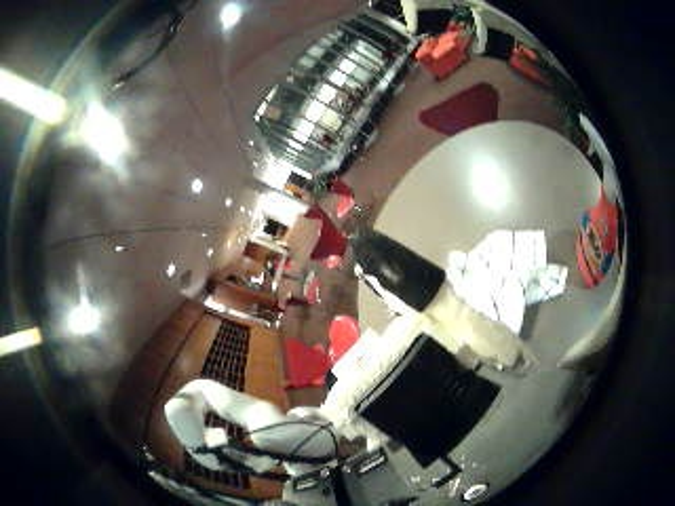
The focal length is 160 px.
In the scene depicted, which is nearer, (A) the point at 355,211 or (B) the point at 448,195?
(B) the point at 448,195

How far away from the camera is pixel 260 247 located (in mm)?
5733

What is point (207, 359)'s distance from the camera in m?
2.278

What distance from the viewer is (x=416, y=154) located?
2.047 meters

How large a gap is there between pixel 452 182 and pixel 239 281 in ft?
21.652

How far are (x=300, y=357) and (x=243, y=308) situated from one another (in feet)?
14.630

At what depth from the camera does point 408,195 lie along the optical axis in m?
0.642

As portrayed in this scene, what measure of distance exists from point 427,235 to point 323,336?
94.87 inches

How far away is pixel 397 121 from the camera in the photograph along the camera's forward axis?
2.994 metres

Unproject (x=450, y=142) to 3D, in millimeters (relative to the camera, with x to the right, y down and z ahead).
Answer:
(475, -436, 486)

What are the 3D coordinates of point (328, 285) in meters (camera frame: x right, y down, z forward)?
(-0.109, 0.677, 2.941)

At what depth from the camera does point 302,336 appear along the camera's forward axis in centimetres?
306.9

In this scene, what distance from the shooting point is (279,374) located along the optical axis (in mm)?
2900

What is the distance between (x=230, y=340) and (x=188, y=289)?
181.3 centimetres

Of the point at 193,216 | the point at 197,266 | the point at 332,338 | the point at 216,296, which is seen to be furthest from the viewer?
the point at 216,296

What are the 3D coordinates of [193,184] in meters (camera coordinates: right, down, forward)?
(-2.568, -1.179, 2.206)

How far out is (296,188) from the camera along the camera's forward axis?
17.675 ft

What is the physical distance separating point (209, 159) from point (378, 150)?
361.5 cm

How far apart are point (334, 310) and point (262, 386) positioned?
87.55 inches

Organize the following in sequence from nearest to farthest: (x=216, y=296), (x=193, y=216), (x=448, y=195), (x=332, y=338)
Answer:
(x=448, y=195), (x=332, y=338), (x=193, y=216), (x=216, y=296)

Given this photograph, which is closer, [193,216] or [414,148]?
[414,148]

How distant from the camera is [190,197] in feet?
7.568
